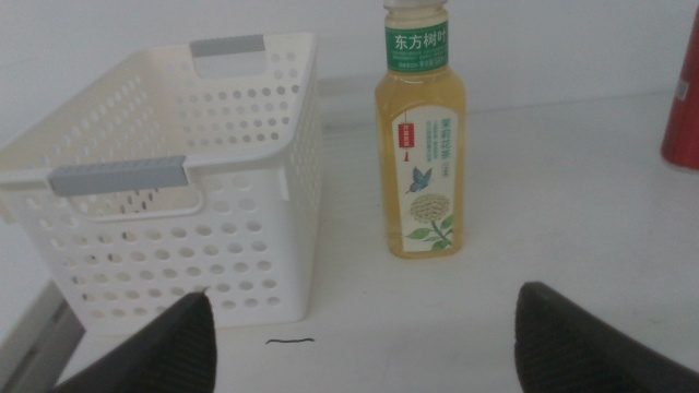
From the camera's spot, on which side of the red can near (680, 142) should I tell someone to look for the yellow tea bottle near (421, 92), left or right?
left

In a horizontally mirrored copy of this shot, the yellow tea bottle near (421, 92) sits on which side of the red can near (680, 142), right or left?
right

